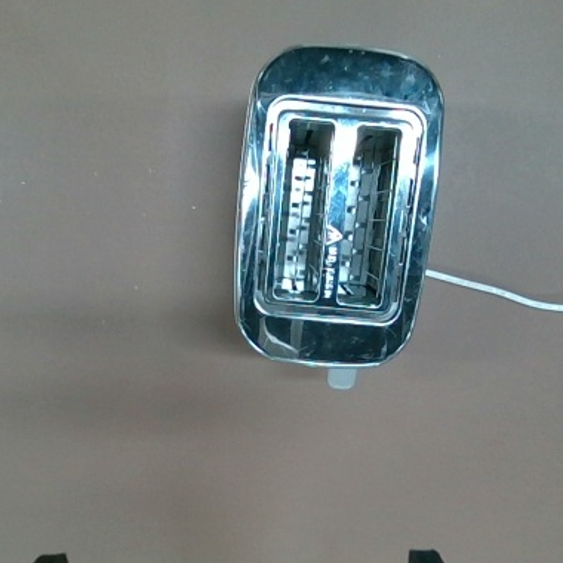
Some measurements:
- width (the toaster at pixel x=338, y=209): 0.153 meters
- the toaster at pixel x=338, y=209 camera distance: 0.447 meters
